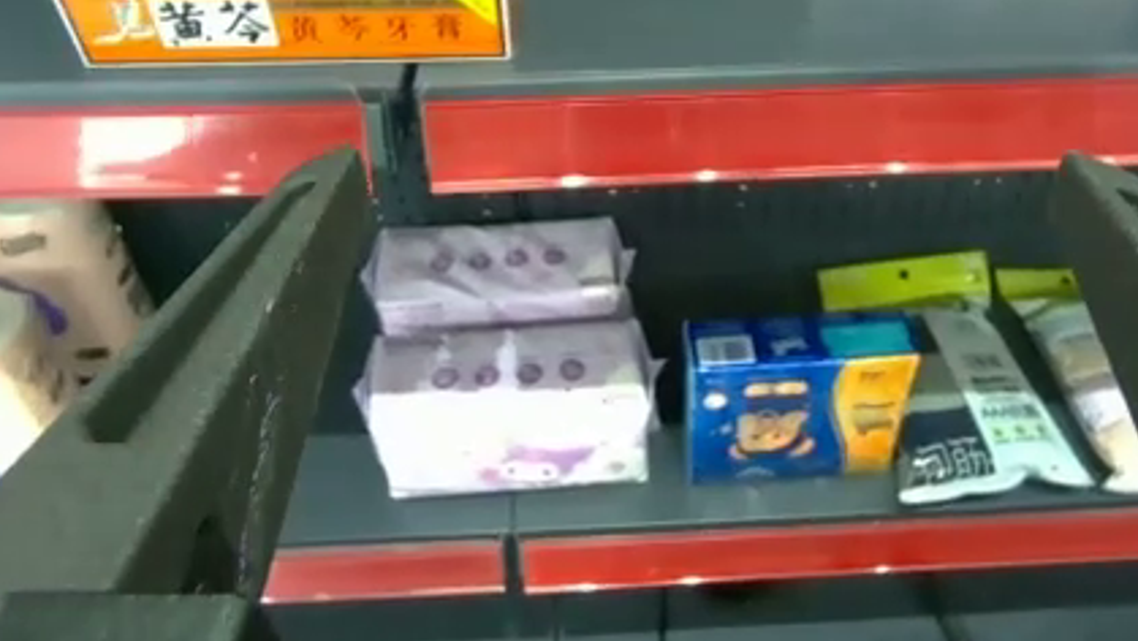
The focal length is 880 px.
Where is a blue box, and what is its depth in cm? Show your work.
Location: (797, 378)
Edge pixels: (689, 400), (909, 391)
Apparent span = √((909 - 689)² + (400 - 391)²) = 220 px
Actual span ≈ 15.9 cm
Distance from the camera = focal length × actual span / apparent span = 880 × 15.9 / 220 = 63.6 cm
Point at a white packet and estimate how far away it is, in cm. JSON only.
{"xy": [979, 444], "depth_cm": 68.2}
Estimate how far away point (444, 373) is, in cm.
67.8
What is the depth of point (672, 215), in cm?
83.4
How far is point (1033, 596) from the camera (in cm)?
102.8
